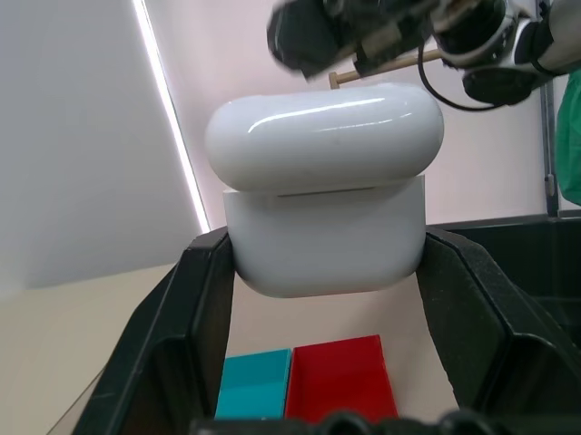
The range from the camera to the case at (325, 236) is eight centimetres.
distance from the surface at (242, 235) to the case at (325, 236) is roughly two centimetres
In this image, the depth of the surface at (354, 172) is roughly seven centimetres.
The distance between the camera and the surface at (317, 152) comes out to seven centimetres.
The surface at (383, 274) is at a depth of nine centimetres.
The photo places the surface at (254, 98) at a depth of eight centimetres.
